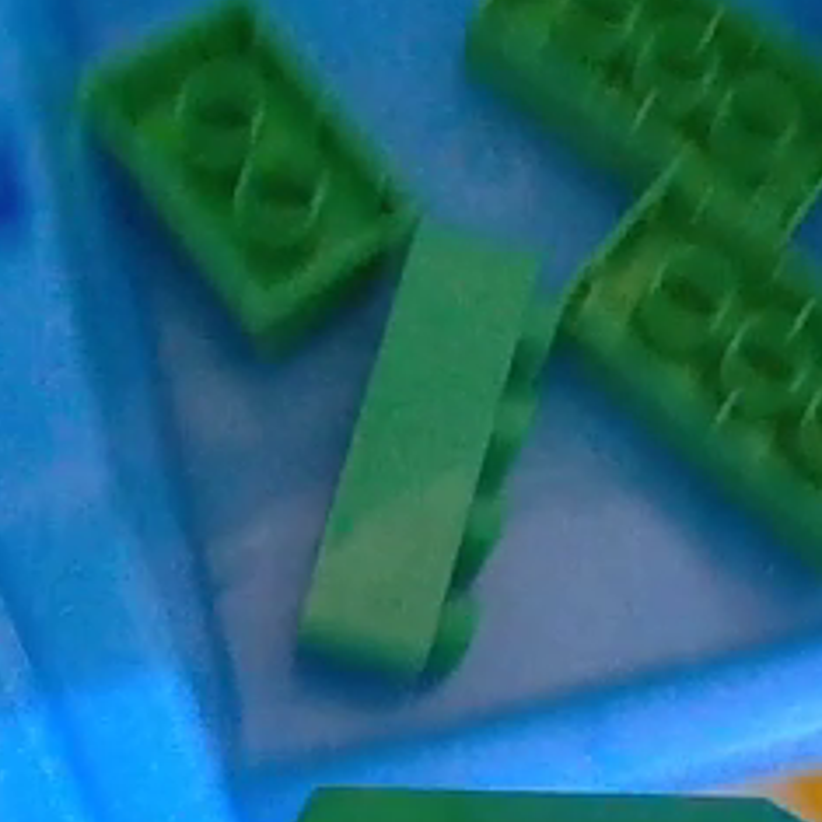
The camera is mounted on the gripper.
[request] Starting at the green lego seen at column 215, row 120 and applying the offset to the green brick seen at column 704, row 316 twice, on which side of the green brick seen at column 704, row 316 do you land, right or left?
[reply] right
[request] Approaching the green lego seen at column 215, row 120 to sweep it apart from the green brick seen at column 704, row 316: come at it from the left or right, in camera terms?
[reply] right
